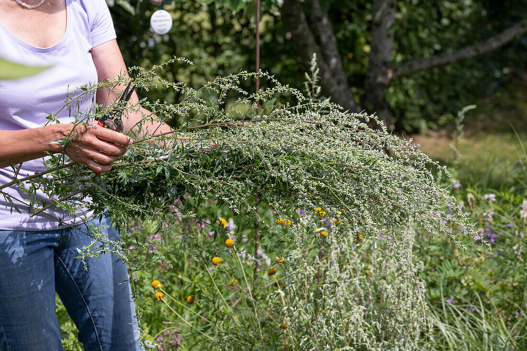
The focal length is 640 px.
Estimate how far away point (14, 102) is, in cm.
142.3
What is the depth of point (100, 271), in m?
1.631
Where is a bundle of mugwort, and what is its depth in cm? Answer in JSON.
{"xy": [261, 165], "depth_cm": 135.8}
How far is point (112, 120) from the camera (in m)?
1.326
